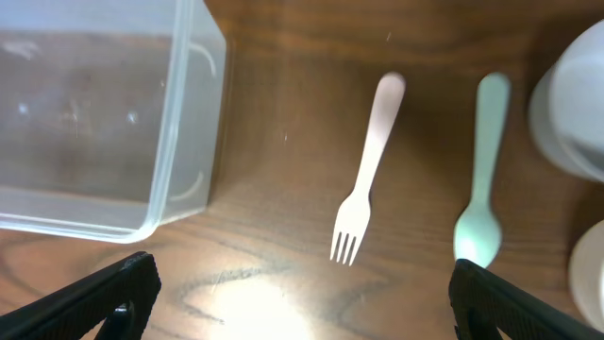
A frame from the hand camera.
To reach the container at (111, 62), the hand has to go left.
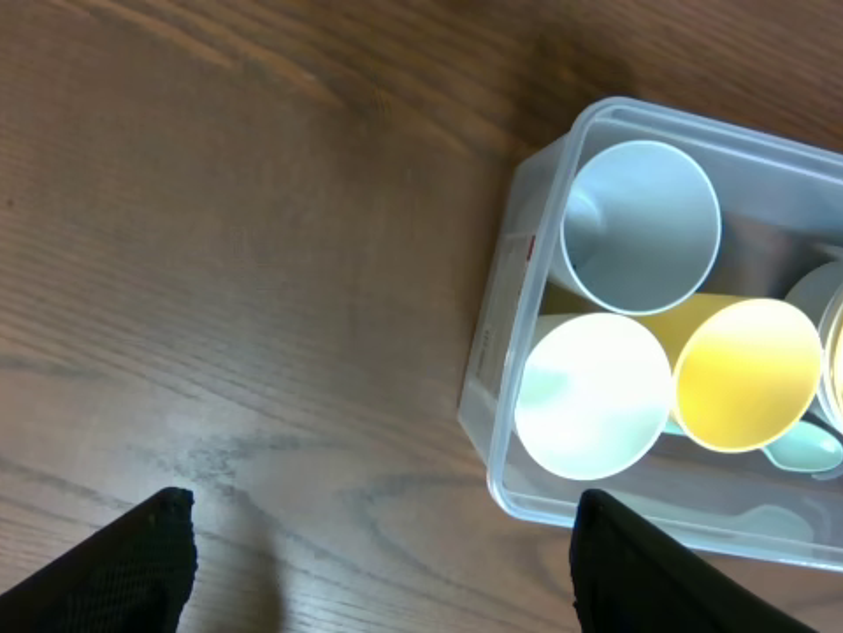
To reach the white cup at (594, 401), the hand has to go right.
